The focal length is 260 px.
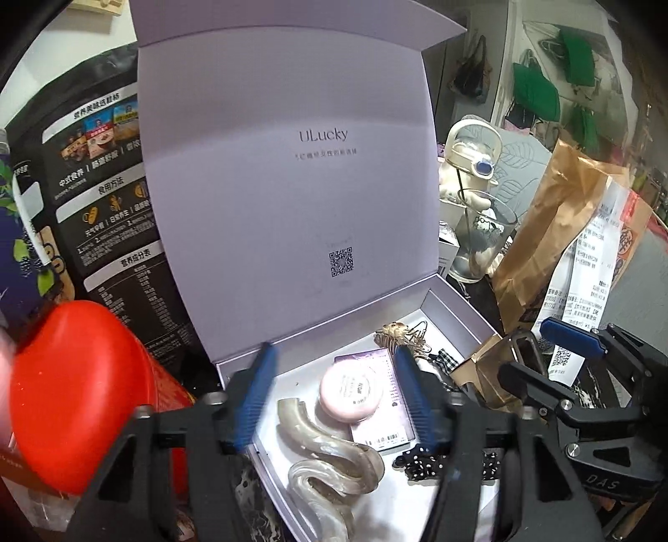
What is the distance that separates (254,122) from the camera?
12.3 centimetres

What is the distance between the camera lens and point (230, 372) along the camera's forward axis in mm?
171

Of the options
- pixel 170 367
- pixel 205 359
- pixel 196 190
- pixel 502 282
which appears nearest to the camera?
pixel 196 190

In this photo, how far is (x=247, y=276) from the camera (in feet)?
0.506

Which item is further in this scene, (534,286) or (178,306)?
(534,286)

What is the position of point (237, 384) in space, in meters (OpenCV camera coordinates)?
(-0.036, 0.038, 0.086)

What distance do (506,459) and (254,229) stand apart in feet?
0.533

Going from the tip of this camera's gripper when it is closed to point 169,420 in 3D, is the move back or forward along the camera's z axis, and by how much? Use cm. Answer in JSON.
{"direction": "back", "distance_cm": 6.7}

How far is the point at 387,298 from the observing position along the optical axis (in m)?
0.225

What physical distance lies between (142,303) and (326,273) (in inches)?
5.21

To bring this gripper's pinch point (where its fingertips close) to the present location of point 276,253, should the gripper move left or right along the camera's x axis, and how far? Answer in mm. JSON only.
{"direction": "left", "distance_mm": 35}

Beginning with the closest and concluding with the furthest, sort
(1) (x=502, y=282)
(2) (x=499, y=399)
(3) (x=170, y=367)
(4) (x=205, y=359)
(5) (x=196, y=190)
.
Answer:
(5) (x=196, y=190) → (2) (x=499, y=399) → (3) (x=170, y=367) → (4) (x=205, y=359) → (1) (x=502, y=282)

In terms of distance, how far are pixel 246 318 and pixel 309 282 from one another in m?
0.050

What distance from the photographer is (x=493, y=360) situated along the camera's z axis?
15.0 centimetres

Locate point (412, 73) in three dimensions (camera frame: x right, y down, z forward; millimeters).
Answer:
(67, -175, 154)

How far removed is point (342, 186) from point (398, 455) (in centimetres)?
21.3

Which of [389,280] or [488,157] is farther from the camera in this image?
[488,157]

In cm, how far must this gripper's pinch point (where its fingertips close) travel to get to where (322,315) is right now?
6.6

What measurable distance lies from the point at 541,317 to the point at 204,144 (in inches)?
12.60

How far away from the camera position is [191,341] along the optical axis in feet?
0.572

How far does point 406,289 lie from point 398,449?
0.144 meters

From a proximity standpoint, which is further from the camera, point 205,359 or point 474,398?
point 205,359

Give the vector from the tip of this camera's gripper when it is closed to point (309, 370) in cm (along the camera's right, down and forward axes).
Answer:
(-2.1, 4.5, 9.2)

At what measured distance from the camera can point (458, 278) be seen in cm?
32.5

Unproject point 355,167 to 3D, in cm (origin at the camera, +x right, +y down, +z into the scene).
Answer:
(1.6, -7.9, 16.3)

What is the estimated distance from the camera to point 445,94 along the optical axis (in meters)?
2.014

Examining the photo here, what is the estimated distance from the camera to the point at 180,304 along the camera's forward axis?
0.506 feet
